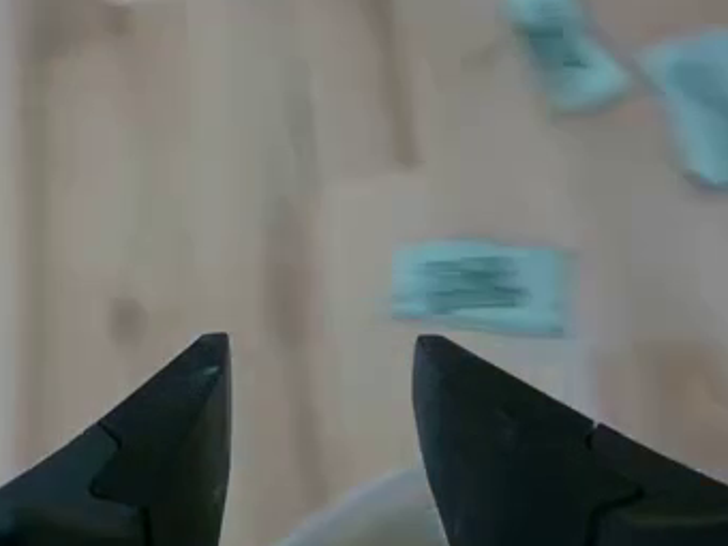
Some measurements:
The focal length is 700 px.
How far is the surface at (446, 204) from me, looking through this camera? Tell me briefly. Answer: Roughly 27.4 cm from the viewpoint.
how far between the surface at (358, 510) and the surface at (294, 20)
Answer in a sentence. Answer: They're about 20.5 cm apart.
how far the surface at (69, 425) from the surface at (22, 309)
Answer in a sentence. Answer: I get 5.5 cm.
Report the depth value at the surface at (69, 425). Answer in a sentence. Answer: Its depth is about 26.4 cm.
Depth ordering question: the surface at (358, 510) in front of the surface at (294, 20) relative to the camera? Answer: Yep.
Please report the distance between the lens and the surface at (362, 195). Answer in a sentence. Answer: It's 27.8 cm away.
